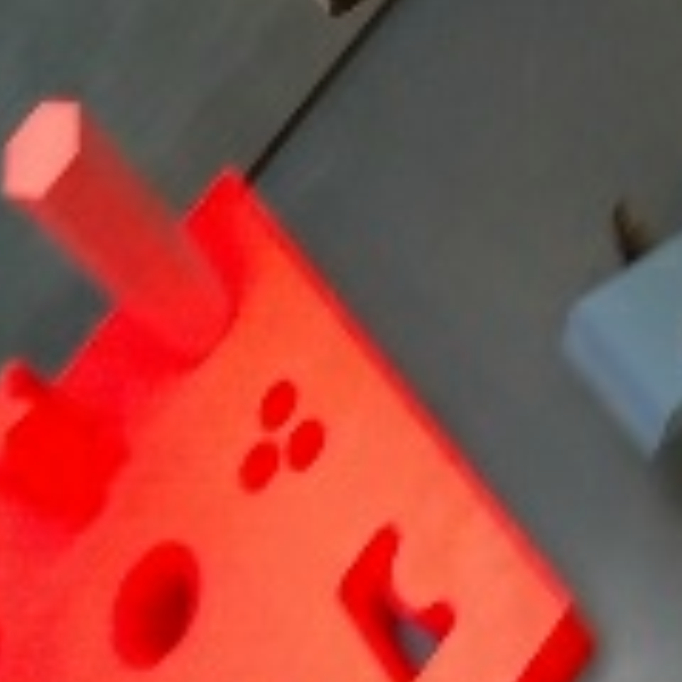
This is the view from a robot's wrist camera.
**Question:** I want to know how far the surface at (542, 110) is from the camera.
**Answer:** 42.6 cm

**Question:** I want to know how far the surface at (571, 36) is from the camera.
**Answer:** 43.3 cm

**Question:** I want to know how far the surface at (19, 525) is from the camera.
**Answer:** 41.2 cm

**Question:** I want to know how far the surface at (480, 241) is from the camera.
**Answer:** 41.7 cm

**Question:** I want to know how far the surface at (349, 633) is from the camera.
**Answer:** 32.6 cm

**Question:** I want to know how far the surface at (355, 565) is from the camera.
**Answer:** 33.6 cm

